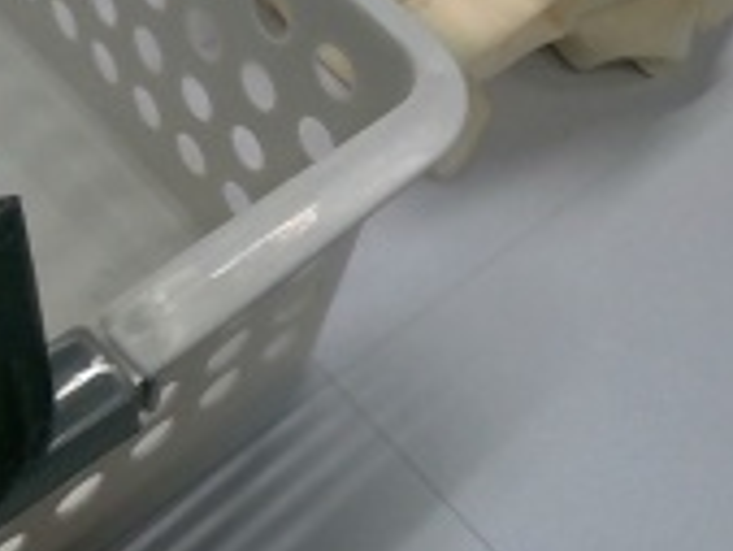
- Who is nearer to the camera, the spot at <587, 97> or the spot at <535, 310>? Tell me briefly.
- Looks like the spot at <535, 310>.
- I need to know which of the spot at <700, 501> and the spot at <635, 154> is farther from the camera. Tell me briefly.
- Looks like the spot at <635, 154>.
- Of the spot at <639, 45> and the spot at <6, 405>, which lies nearer to the camera? Tell me briefly.
- The spot at <6, 405> is closest.
- Give me the range from the camera to the spot at <652, 253>. Tell me briefly.
- Estimated at 23.3 cm.
